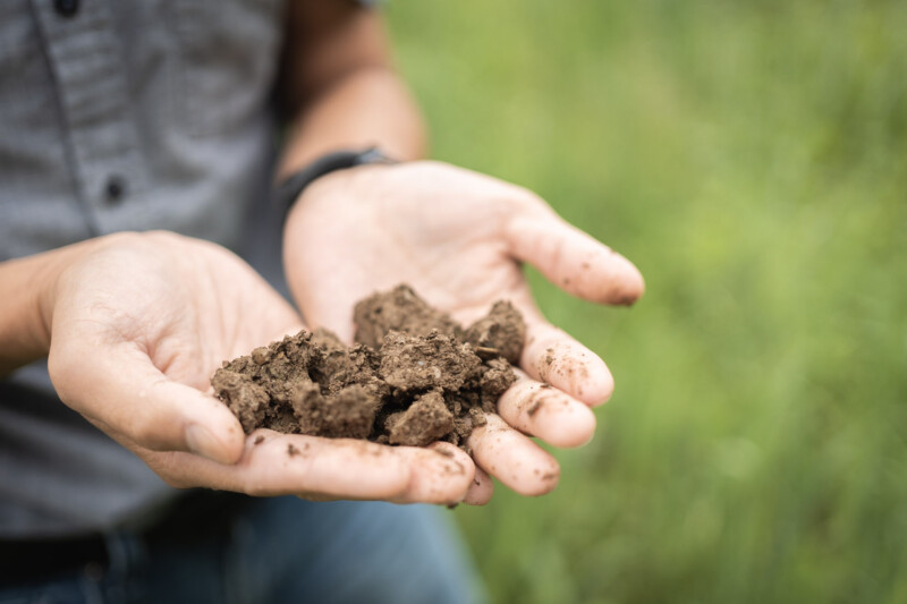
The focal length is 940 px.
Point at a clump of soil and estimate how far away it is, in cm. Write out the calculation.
Position in the image: (379, 374)
Opposite edges: (218, 397), (519, 354)
Apparent span = √((519 - 218)² + (397 - 354)²) = 304 px
Physical span ≈ 10.5 cm
Depth = focal length × physical span / apparent span = 940 × 10.5 / 304 = 32.5 cm
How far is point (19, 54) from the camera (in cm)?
32.4
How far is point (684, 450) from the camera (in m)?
0.485
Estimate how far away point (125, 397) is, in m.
0.267
